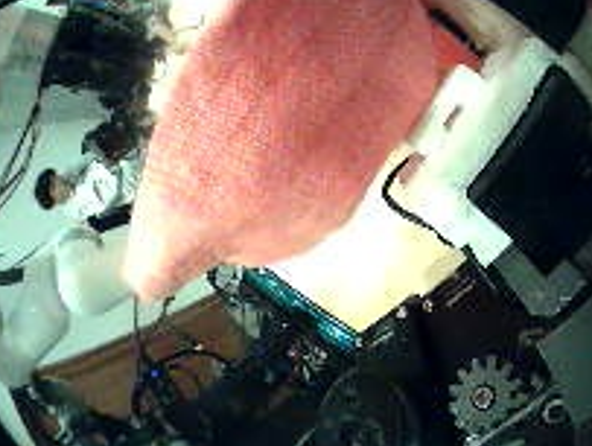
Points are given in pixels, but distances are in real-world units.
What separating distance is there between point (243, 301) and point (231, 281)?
5.4 centimetres

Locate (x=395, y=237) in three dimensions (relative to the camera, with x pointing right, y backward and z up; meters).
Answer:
(0.092, -0.193, -0.016)

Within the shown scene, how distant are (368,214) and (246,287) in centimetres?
34.9

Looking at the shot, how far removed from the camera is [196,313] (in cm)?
162.4

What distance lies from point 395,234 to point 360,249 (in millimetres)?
42

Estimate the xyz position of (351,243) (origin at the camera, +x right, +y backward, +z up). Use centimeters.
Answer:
(5.7, -22.6, -2.2)

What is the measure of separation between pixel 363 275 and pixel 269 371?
21.6 cm

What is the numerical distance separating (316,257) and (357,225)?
7.0cm

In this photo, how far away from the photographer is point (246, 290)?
1.559 ft

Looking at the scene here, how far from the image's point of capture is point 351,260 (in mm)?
232

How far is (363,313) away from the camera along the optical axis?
24.1cm

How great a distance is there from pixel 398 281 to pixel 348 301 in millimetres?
70

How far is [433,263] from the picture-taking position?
0.18 meters

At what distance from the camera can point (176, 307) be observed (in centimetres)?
158.8

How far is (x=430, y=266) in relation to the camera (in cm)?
17.8

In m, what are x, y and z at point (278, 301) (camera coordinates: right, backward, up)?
(-0.036, -0.427, -0.154)

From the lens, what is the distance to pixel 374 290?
0.22 m

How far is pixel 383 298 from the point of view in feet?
0.72
